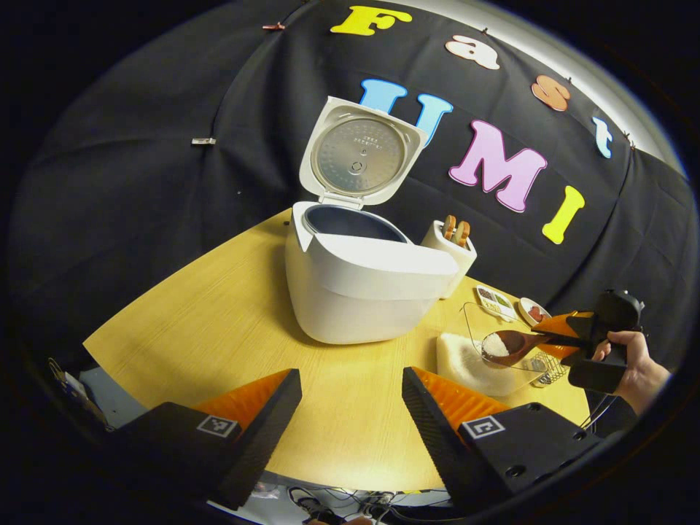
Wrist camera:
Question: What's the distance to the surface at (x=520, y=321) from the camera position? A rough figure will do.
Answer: roughly 62 centimeters

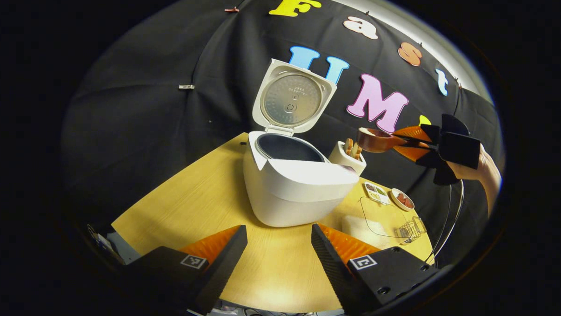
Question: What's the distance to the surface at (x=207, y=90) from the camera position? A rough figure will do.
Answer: roughly 70 centimeters

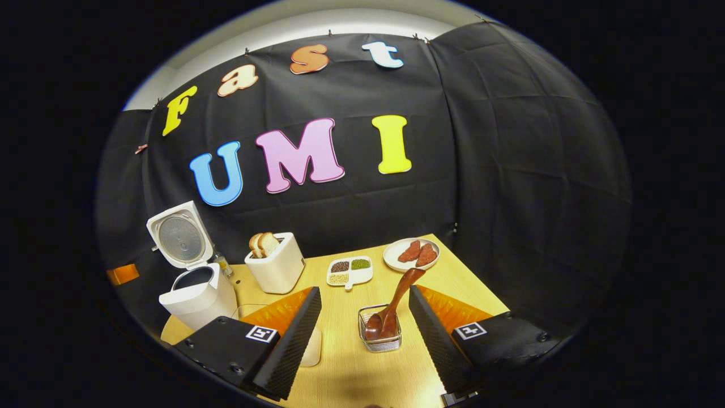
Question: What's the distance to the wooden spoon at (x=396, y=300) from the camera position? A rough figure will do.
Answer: roughly 26 centimeters

